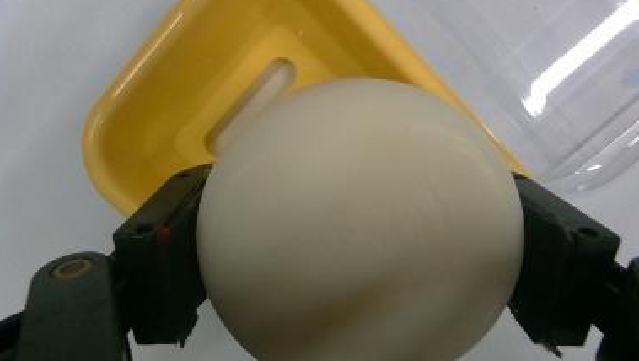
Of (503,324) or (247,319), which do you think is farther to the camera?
(503,324)

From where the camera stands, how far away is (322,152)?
66 millimetres

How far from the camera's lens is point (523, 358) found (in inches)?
6.26

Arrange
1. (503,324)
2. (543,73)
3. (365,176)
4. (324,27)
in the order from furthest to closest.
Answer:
(503,324) → (543,73) → (324,27) → (365,176)

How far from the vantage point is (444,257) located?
0.070 m

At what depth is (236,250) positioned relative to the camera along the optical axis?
0.070 meters

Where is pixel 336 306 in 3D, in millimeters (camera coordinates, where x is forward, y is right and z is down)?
(70, 3, 24)

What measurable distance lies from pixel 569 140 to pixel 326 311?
12.0cm

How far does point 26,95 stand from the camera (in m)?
0.135

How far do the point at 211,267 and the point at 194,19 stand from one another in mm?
67

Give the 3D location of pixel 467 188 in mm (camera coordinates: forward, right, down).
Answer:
(68, 27, 1)

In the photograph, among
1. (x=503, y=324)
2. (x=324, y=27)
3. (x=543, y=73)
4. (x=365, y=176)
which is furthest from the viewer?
(x=503, y=324)

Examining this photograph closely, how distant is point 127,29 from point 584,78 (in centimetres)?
16.5

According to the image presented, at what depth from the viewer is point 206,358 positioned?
16.0 centimetres

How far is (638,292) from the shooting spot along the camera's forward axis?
0.200ft

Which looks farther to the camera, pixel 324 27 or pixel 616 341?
pixel 324 27

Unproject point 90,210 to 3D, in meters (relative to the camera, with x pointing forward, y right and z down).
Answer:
(0.144, -0.092, 0.012)

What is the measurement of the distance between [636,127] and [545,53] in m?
0.045

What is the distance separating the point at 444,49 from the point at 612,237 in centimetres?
8.5

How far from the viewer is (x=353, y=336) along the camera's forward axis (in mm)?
72

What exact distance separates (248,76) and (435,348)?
96 mm

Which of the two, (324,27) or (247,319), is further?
(324,27)

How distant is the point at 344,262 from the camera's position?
6.8 centimetres
